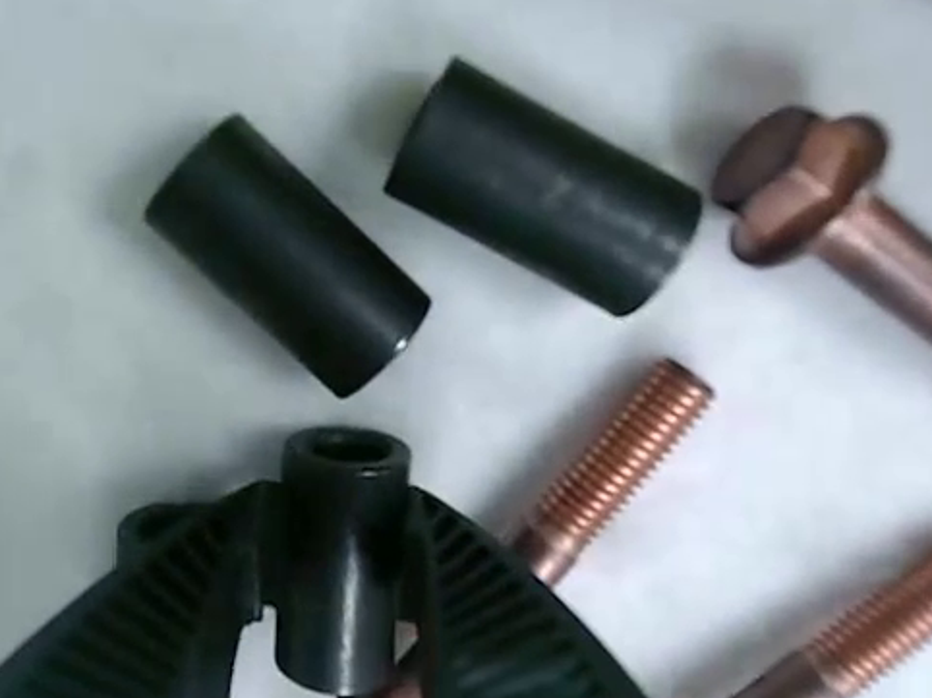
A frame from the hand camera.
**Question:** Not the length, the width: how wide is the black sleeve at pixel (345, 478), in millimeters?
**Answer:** 16 mm

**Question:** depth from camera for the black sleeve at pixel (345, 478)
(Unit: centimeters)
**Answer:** 10.9 cm

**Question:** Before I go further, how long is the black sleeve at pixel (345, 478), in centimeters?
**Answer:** 3.5 cm

